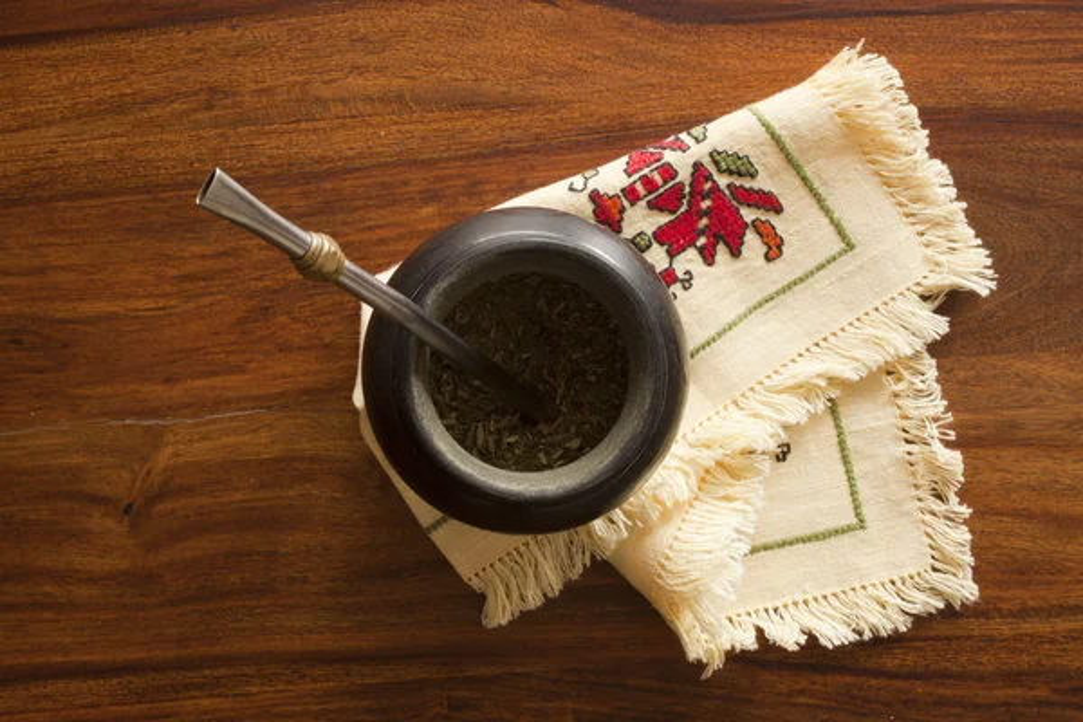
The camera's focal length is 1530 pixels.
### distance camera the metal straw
0.407 m.

